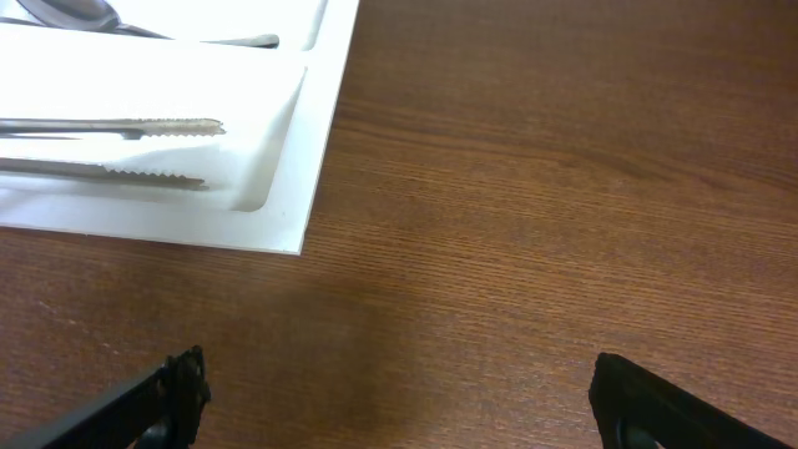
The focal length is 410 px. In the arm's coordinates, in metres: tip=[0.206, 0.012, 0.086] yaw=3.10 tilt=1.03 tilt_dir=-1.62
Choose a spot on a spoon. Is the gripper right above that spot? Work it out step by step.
Spoon: at (97, 23)
Going straight down, the gripper lands at: (395, 430)
Error right in the image ≈ -0.207 m
Error up in the image ≈ 0.247 m
Image right, in the arm's axes = (cos(yaw), sin(yaw)) = (cos(3.10), sin(3.10)) = (-0.999, 0.042)
Image up, in the arm's axes = (-sin(yaw), cos(yaw)) = (-0.042, -0.999)
Move = error right * image right + error up * image up = -0.207 * (-0.999, 0.042) + 0.247 * (-0.042, -0.999) = (0.196, -0.255) m
New position = tip + move = (0.206, 0.012) + (0.196, -0.255) = (0.402, -0.243) m
Length of the move = sqrt(0.196^2 + (-0.255)^2) = 0.322 m
Lined up (within 0.02 m)? 0.322 >= 0.02, so no
